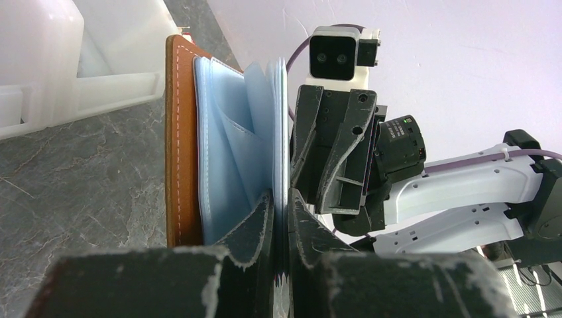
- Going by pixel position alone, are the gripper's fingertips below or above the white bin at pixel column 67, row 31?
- below
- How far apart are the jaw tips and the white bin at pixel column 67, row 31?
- 0.14 m
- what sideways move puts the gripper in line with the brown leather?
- 0.04 m left
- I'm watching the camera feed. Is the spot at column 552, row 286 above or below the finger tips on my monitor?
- below
